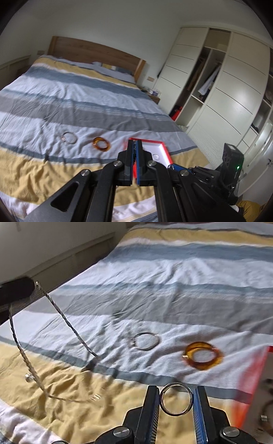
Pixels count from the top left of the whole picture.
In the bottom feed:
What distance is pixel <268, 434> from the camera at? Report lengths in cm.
24.0

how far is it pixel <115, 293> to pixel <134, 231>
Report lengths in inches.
41.8

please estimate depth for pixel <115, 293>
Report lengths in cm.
79.0

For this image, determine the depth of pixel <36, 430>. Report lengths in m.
0.356

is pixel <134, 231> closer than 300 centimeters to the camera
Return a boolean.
true

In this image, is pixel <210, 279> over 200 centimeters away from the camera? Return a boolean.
false

